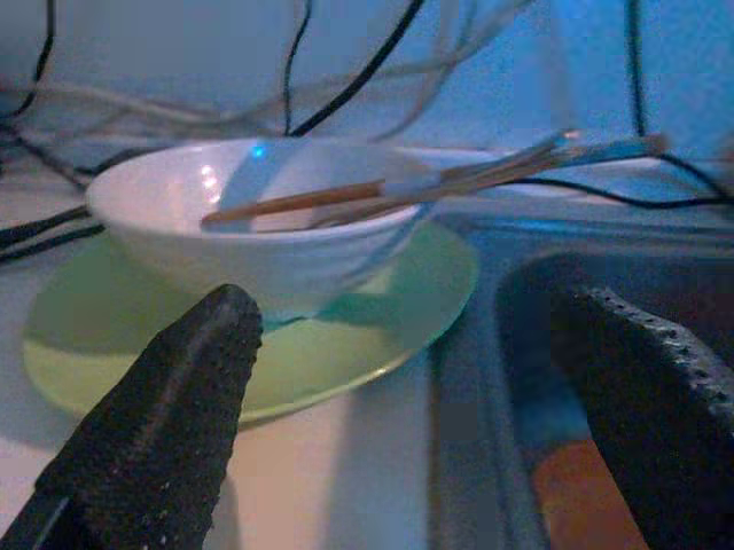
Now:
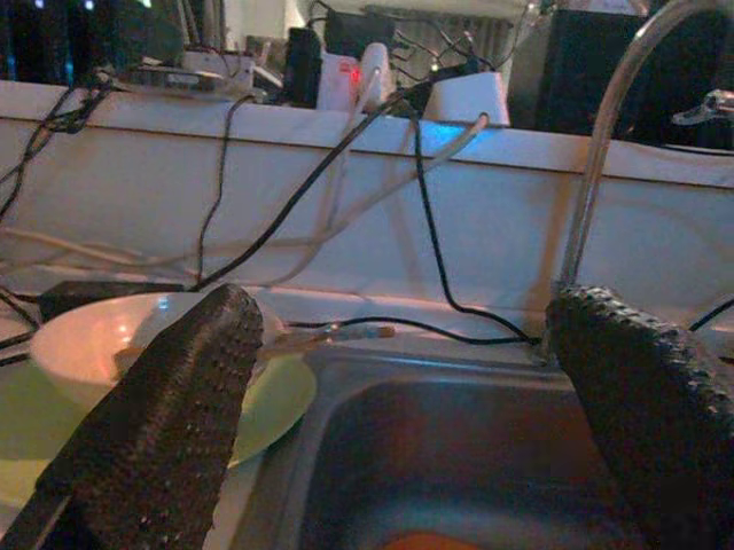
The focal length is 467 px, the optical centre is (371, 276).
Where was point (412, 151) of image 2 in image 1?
out of view
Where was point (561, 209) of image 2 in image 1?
out of view
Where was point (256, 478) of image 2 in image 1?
[431, 382]
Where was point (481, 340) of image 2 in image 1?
[663, 203]
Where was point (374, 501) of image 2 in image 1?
[531, 404]
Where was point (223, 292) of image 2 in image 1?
on the gripper
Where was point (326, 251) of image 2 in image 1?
[452, 88]
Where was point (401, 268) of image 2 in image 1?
[556, 107]
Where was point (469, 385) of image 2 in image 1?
[665, 258]
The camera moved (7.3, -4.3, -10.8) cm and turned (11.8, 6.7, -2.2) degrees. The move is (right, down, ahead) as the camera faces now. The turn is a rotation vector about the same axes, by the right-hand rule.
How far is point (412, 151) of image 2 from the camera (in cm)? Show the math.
In image 1: out of view, so can't triangulate
Depth by eye ≈ 46.2 cm
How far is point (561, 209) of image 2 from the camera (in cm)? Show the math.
In image 1: out of view, so can't triangulate
Depth by eye ≈ 49.0 cm
